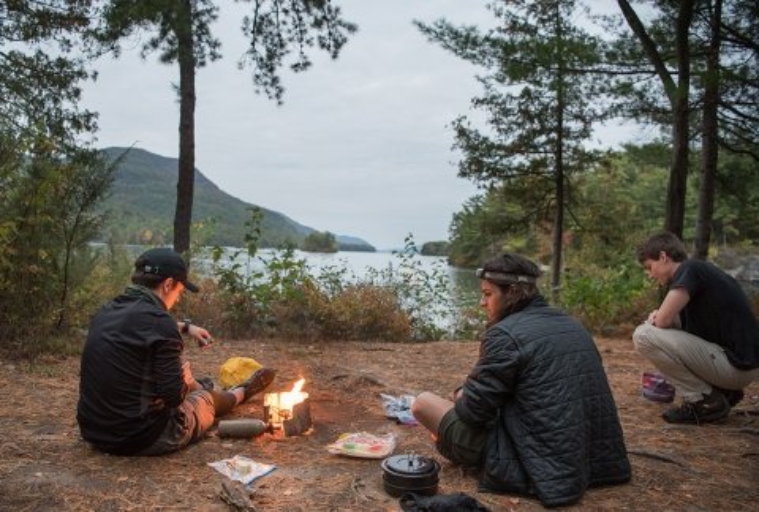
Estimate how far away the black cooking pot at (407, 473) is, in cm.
314.8
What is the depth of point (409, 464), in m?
3.225
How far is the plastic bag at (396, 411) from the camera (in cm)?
484.0
